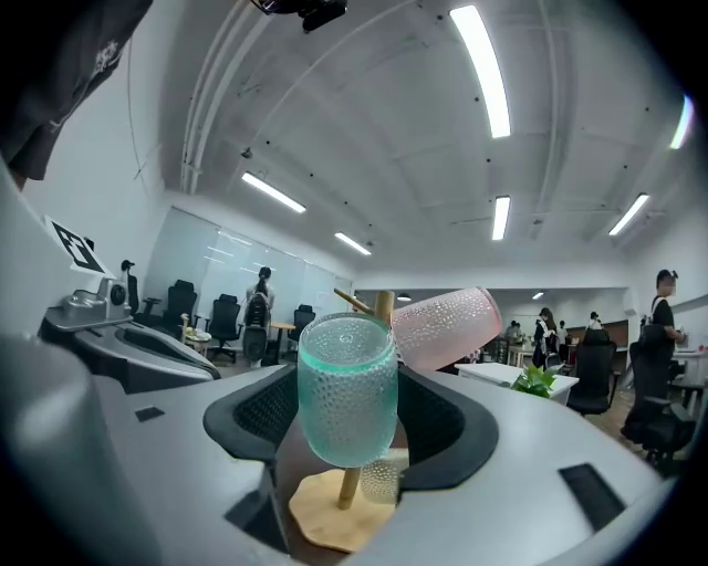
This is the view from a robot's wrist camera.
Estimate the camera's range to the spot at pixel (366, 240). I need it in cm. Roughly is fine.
491

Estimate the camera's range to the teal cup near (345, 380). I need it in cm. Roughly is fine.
7

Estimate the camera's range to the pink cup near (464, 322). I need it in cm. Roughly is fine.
13

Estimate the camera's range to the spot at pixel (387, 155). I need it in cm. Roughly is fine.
233

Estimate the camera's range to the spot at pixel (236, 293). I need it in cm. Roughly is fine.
297

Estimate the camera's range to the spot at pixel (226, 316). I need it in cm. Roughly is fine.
257

